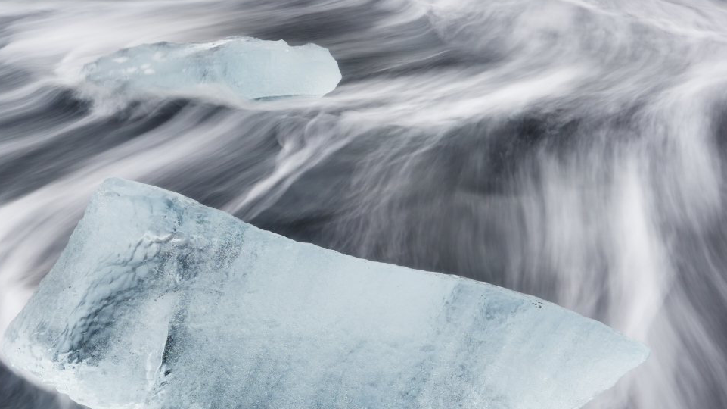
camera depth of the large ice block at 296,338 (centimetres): 157.9
